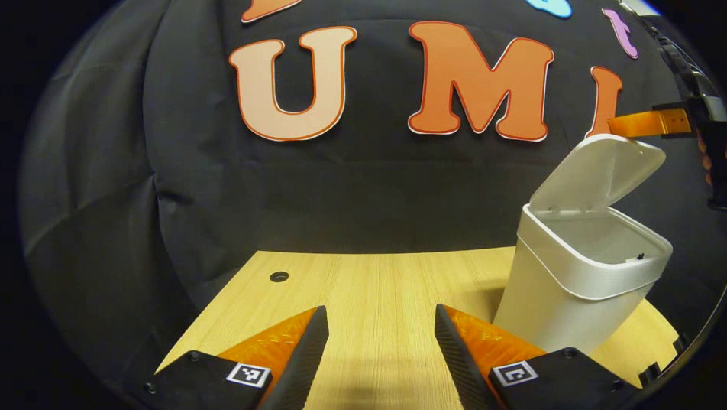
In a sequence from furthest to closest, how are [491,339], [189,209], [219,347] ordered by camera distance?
[189,209]
[219,347]
[491,339]

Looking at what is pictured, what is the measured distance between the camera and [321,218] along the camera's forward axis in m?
0.625

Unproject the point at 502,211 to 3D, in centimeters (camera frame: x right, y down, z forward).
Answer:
(37.7, 2.0, 59.1)

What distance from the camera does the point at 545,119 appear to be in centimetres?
45.1

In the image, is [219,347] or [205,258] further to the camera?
[205,258]

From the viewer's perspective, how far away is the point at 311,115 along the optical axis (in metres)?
0.476

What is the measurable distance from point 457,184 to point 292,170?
39.5 cm

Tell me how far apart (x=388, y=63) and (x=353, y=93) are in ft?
0.343

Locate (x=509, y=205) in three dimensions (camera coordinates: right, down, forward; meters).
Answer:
(0.395, 0.001, 0.578)

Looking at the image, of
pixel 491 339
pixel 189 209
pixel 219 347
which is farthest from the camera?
pixel 189 209

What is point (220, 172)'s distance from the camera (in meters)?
0.547

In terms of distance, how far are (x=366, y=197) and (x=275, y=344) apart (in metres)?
0.508

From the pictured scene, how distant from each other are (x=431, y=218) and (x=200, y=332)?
0.661 metres

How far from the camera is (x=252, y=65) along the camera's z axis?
0.416 meters

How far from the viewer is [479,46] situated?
39.0cm

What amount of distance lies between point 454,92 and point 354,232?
0.465 m

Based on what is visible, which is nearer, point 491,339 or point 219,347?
point 491,339

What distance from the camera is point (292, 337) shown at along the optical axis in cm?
10.2

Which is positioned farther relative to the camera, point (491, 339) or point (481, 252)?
point (481, 252)

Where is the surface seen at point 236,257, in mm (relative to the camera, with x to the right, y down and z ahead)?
(-392, 180, 663)

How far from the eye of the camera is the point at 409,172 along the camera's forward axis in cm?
55.2

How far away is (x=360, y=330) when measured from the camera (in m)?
0.455

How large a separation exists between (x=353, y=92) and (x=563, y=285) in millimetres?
511
